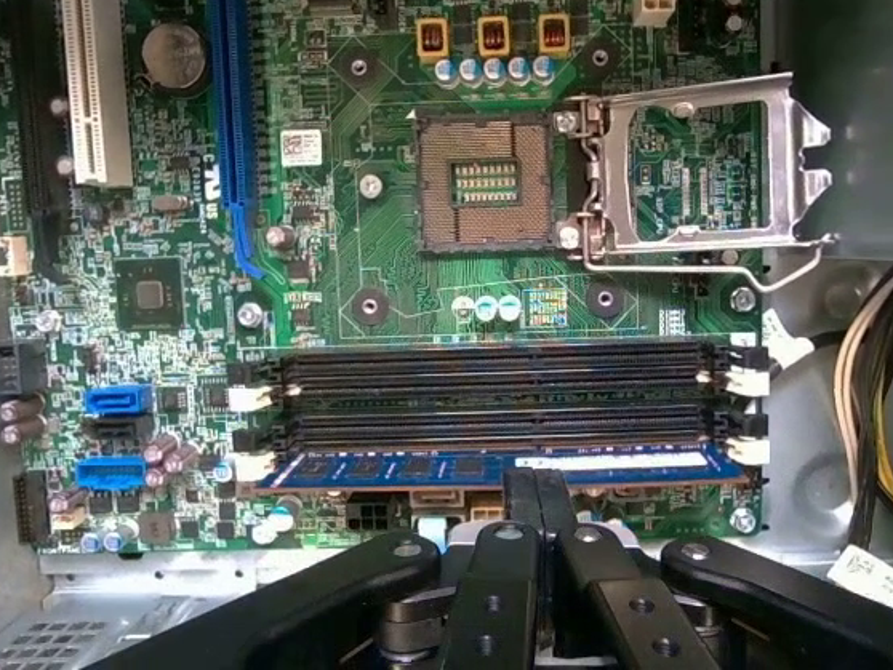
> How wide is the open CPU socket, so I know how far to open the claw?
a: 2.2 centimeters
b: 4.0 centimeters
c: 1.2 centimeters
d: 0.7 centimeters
b
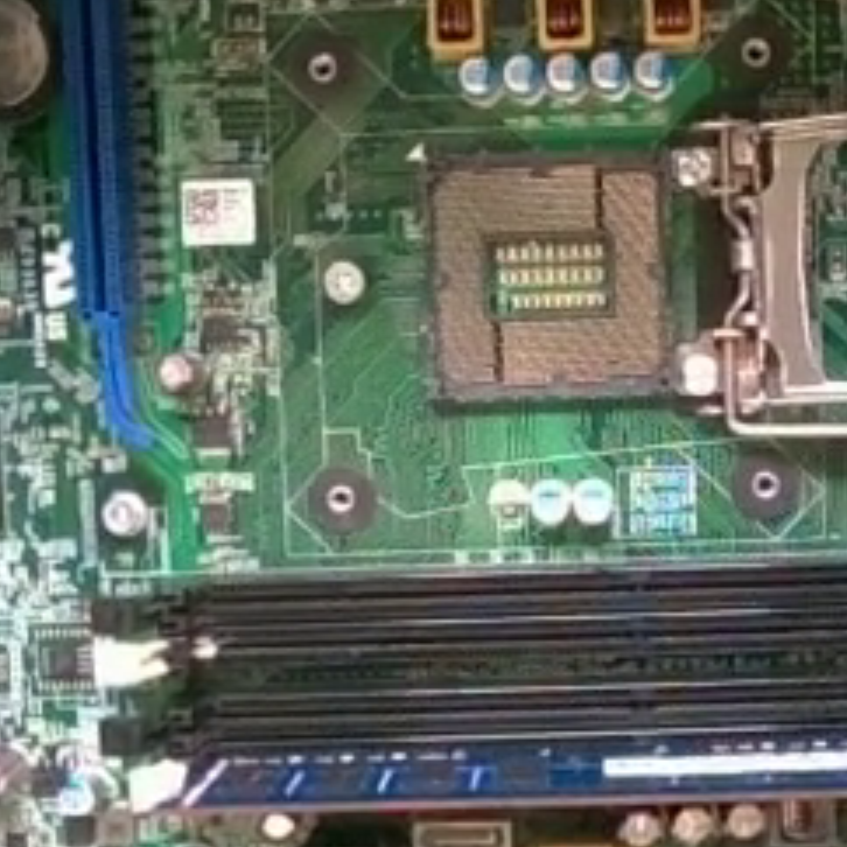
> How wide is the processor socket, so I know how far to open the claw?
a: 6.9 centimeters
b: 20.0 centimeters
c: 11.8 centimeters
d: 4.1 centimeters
d
